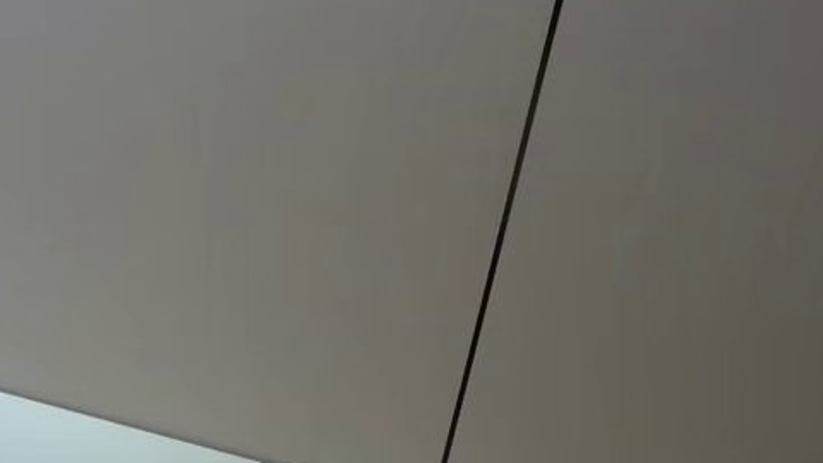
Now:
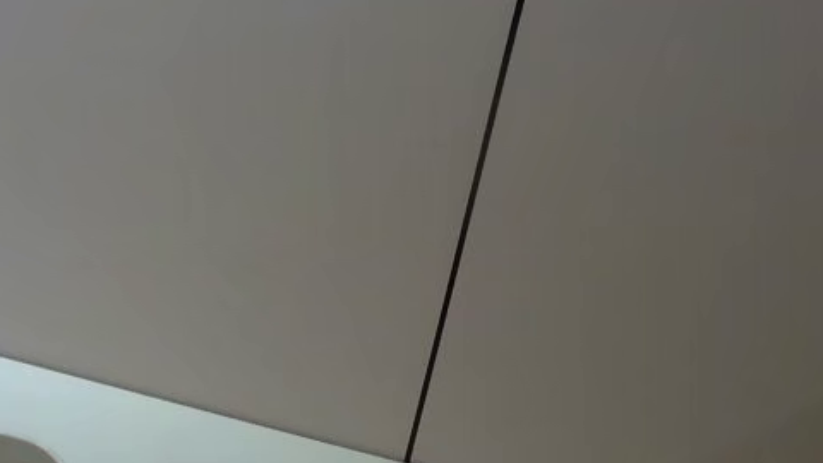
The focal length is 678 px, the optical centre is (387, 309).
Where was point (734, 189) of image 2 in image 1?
[766, 230]
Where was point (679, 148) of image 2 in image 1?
[709, 190]
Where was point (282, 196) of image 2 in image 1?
[307, 240]
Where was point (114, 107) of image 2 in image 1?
[140, 154]
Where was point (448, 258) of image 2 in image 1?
[474, 300]
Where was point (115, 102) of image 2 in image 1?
[142, 149]
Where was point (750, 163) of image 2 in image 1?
[781, 204]
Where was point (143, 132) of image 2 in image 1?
[169, 179]
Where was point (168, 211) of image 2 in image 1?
[194, 256]
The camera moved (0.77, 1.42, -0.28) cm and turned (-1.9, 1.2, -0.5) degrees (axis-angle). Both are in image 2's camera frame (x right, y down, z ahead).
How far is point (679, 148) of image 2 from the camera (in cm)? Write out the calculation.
Match in image 1: (709, 190)
Lens distortion: small
Corrected for the turn = (709, 190) rotated by (1.9, -1.2, 0.5) degrees = (695, 171)
Disparity in y = 171 − 148 = 23 px
Pixels from centre = 171 − 309 = -138 px
Depth = (focal length × move down − pixels from centre × move ahead) ÷ disparity = (678 × 1.42 − (-138) × (-0.28)) ÷ 23 = (962.76 − 38.64) ÷ 23 = 924.12 ÷ 23 = 40.2 cm
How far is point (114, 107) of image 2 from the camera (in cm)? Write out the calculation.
Match in image 1: (140, 154)
Lens distortion: small
Corrected for the turn = (140, 154) rotated by (1.9, -1.2, 0.5) degrees = (123, 127)
Disparity in y = 127 − 107 = 20 px
Pixels from centre = 127 − 309 = -182 px
Depth = (focal length × move down − pixels from centre × move ahead) ÷ disparity = (678 × 1.42 − (-182) × (-0.28)) ÷ 20 = (962.76 − 50.96) ÷ 20 = 911.8 ÷ 20 = 45.6 cm
